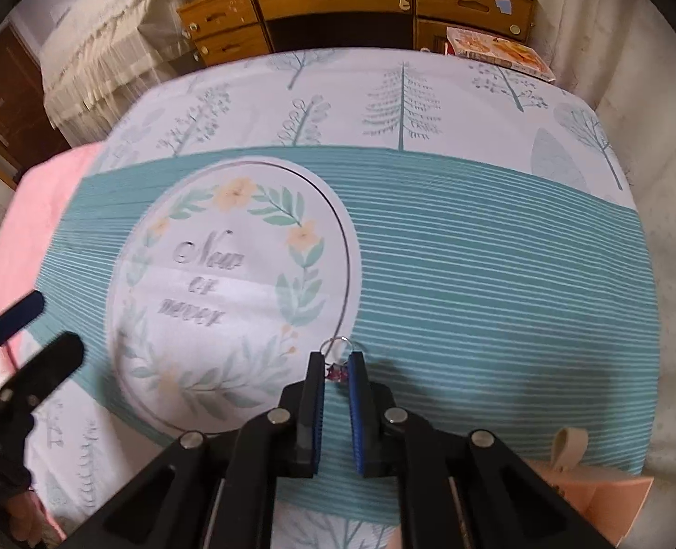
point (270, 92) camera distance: 23.9 cm
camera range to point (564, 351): 12.0 cm
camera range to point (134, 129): 27.9 cm
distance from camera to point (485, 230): 15.4 cm
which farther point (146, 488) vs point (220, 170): Point (220, 170)
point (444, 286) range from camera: 14.5 cm
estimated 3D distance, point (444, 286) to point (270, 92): 24.7 cm
